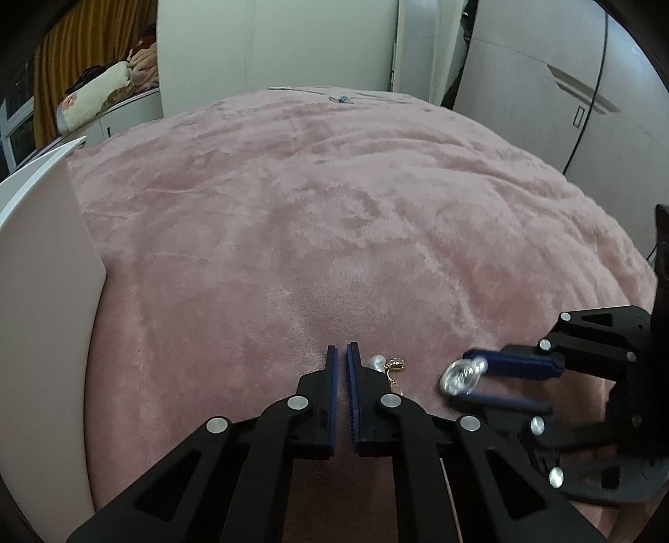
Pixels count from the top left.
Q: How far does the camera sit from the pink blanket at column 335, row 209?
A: Approx. 19.4 cm
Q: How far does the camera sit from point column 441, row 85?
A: Approx. 125.4 cm
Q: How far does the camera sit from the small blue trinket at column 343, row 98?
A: Approx. 37.8 cm
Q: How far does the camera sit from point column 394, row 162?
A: Approx. 26.5 cm
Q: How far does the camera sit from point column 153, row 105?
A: Approx. 76.8 cm
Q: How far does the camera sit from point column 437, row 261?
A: Approx. 17.4 cm
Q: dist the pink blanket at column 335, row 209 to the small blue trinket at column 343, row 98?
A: Approx. 34.1 cm
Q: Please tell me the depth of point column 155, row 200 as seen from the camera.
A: Approx. 18.1 cm
